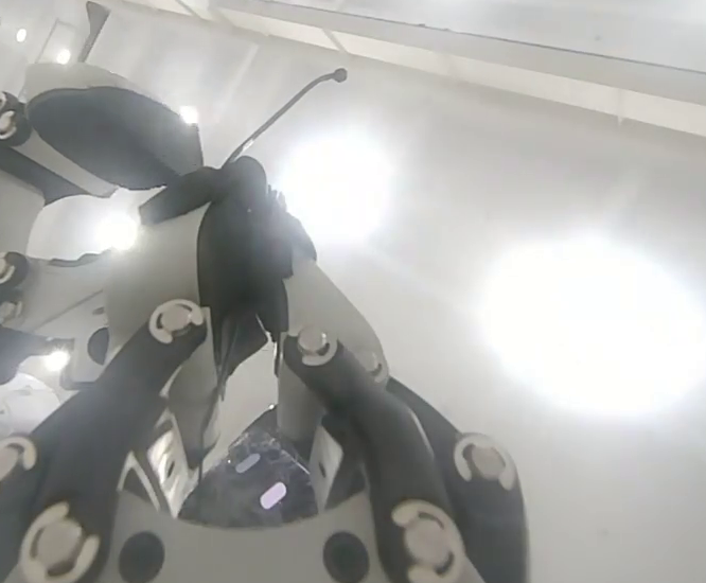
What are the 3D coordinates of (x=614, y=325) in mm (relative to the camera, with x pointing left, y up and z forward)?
(-853, -90, 1877)

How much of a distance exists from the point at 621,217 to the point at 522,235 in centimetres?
36.2

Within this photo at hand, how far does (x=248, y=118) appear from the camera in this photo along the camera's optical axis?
325.2 centimetres

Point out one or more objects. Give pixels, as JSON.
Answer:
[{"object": "zip tie", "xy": [286, 107]}]

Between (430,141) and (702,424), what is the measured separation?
5.278ft

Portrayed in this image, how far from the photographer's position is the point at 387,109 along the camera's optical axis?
279.6 centimetres

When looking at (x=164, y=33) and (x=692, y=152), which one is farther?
(x=164, y=33)

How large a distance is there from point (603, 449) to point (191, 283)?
2185 mm

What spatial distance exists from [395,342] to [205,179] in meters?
2.331

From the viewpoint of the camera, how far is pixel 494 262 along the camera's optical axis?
91.66 inches

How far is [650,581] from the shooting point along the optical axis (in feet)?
6.230

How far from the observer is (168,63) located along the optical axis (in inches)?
152.55

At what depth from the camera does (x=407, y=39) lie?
228.7 cm

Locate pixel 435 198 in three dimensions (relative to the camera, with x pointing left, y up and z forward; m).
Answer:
(-0.402, 0.504, 2.569)

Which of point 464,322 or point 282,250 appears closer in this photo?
point 282,250

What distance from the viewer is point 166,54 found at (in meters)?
3.883

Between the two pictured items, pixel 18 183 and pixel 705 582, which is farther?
pixel 705 582

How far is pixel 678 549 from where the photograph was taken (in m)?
1.882
